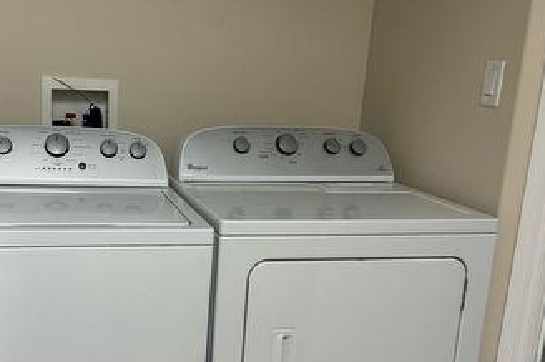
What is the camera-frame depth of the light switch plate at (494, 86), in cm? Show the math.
Edges: (497, 58), (489, 107)
Physical span parallel to the image plane ≈ 13.1 cm
Span in the image = √((497 - 489)² + (107 - 58)²) = 50 px
Focal length ≈ 620 px
Depth = focal length × physical span / span in the image = 620 × 13.1 / 50 = 162.4 cm
